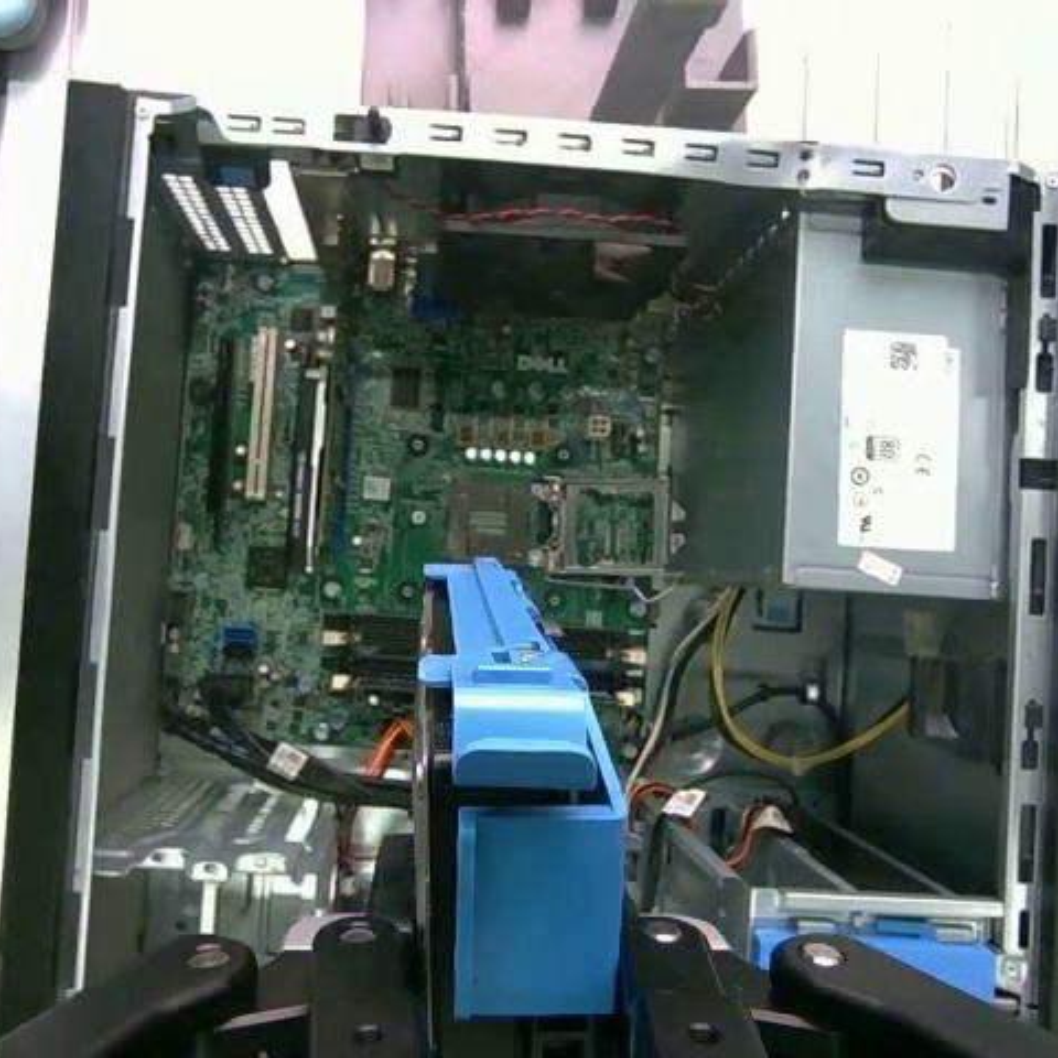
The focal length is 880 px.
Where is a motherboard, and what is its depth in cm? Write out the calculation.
Location: (378, 435)
Endpoints: (179, 504), (668, 504)
Span in pixels = 668 - 179 = 489 px
True span: about 24.4 cm
Distance from the camera = focal length * true span / span in pixels = 880 * 24.4 / 489 = 43.9 cm
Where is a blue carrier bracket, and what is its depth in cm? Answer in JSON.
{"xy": [519, 693], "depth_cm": 11.1}
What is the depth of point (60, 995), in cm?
28.5
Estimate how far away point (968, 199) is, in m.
0.303
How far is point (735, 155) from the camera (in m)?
0.300
